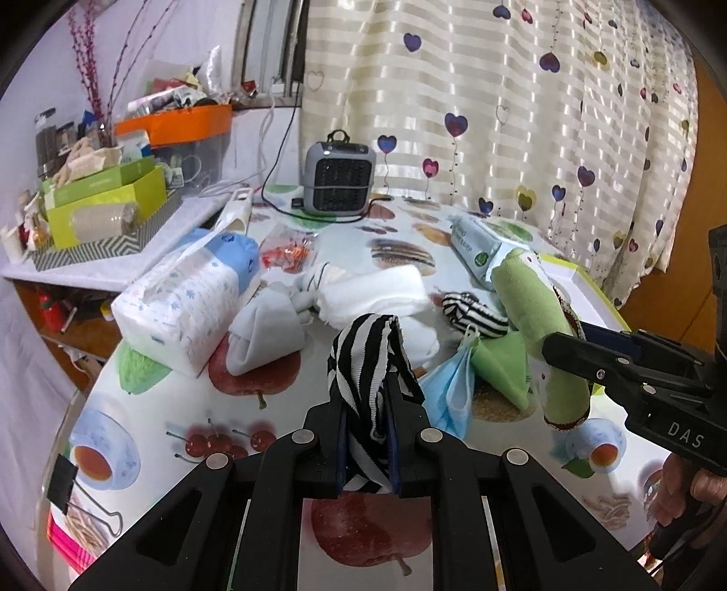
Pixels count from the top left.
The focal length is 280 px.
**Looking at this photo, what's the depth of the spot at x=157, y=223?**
Somewhere near 38.9 centimetres.

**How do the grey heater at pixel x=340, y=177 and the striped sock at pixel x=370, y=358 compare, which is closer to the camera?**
The striped sock is closest.

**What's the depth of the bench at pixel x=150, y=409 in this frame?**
Looks like 16.8 centimetres.

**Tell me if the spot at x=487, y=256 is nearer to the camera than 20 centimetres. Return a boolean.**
false

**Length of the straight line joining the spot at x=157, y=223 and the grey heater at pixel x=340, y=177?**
It comes to 34.1 centimetres.

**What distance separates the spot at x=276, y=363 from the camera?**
The spot at x=276, y=363 sits about 22.8 centimetres away.

